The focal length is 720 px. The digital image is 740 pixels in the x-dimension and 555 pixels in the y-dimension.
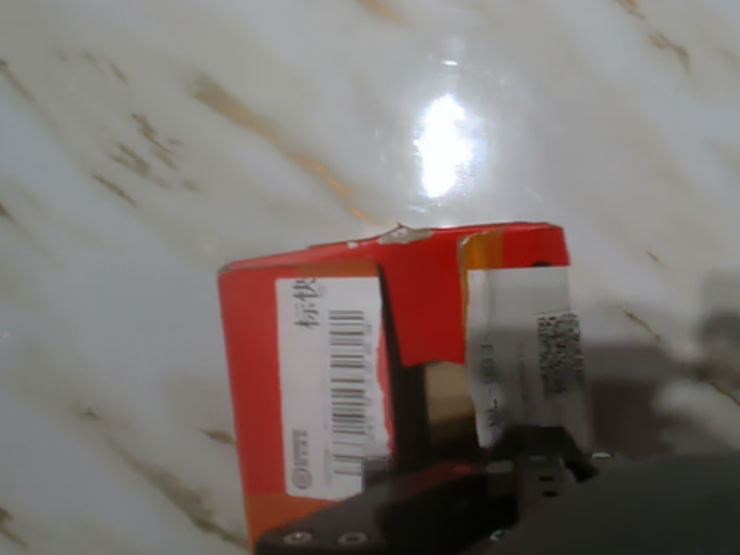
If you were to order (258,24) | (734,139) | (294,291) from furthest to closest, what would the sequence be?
(258,24) → (734,139) → (294,291)

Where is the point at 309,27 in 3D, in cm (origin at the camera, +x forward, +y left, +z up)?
(39.1, 3.2, 13.3)

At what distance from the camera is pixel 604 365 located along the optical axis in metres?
0.380

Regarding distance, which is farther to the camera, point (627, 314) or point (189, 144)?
point (189, 144)

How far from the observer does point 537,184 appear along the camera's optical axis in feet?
1.246

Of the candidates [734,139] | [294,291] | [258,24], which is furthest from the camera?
[258,24]

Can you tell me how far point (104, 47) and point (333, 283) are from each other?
241 millimetres

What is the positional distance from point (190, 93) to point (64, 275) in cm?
12.3

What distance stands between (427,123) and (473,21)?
5.8cm

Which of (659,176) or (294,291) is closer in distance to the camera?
(294,291)

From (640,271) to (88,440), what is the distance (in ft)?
1.041

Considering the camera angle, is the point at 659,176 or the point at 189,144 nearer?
the point at 659,176

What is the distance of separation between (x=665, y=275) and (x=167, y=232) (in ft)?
0.887

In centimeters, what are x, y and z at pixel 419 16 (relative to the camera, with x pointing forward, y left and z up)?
(38.3, -2.6, 13.8)

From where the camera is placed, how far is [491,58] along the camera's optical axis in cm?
37.9

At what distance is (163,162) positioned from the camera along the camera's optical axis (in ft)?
1.326

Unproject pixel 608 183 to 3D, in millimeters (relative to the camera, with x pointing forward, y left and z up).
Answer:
(375, -126, 50)

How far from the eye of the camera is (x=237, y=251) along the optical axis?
0.402 meters

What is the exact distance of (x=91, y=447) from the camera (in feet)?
1.372

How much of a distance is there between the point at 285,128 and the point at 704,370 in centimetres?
25.9

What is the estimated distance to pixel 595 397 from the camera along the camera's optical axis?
15.05 inches

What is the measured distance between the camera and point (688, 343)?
0.374m

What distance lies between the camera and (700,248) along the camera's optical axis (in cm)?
37.1
